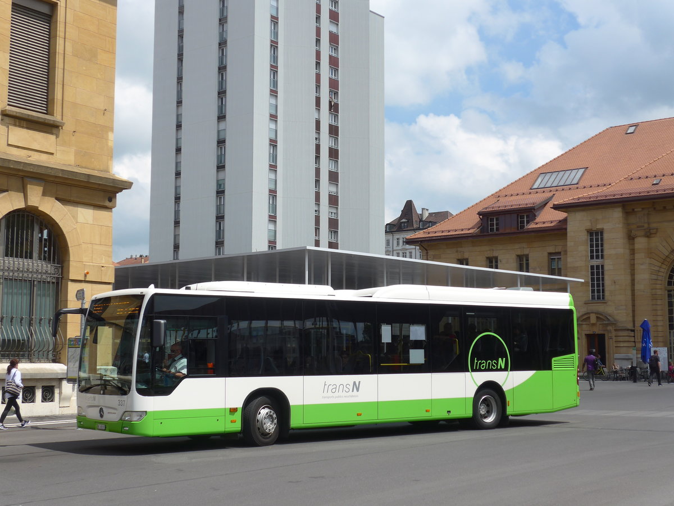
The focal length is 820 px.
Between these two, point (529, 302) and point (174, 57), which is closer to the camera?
point (529, 302)

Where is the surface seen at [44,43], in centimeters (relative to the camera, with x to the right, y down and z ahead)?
(-796, -570, 2236)

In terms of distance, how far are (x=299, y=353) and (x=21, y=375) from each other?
27.7 feet

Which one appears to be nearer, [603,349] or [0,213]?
[0,213]

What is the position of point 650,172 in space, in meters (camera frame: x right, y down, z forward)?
(19.94, -5.10, 52.41)

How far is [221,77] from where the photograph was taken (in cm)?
7112

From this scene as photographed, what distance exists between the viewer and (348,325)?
610 inches

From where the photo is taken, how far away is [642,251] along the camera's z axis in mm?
50875

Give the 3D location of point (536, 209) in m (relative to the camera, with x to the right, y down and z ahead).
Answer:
(13.95, -3.01, 57.66)

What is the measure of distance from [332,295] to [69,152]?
34.6ft

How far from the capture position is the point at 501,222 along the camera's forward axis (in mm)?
58719

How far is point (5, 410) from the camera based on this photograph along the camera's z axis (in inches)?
666

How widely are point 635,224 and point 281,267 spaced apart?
2974 cm

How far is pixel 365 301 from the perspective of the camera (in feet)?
51.9

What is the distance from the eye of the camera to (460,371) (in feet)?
55.8

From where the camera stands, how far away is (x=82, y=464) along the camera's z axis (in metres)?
11.9

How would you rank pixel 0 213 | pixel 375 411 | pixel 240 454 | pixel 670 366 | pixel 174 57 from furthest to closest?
pixel 174 57
pixel 670 366
pixel 0 213
pixel 375 411
pixel 240 454

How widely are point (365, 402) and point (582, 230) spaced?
40503 millimetres

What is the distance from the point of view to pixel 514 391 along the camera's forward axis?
18.0 metres

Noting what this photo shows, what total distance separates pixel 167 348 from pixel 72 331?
33.1ft

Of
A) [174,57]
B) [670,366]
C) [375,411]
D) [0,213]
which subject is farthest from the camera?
[174,57]

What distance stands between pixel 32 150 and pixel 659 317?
40492mm
